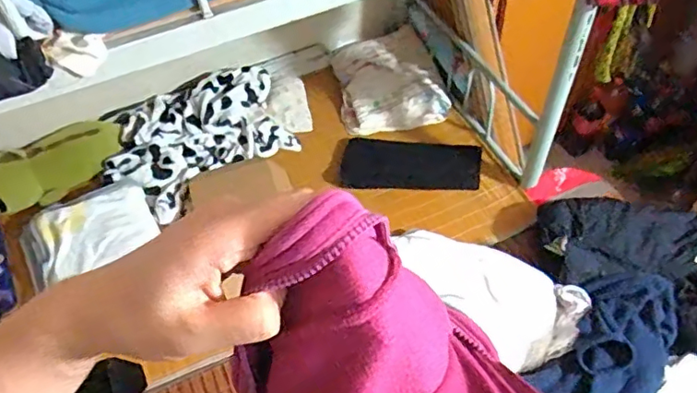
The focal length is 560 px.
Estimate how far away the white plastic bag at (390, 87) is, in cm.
190.1
